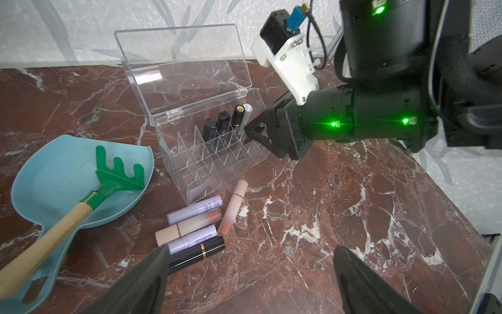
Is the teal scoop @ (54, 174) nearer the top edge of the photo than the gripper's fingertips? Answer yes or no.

Yes.

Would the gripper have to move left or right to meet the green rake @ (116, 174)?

Left.

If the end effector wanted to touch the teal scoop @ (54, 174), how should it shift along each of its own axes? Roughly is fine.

27 cm left, 4 cm down and 15 cm forward.

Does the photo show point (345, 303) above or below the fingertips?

Below.

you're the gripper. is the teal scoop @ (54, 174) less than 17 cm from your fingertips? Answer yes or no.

No.

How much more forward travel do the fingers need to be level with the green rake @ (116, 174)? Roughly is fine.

Approx. 15 cm.

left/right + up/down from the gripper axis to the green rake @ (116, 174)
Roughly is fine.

19 cm left and 5 cm down.

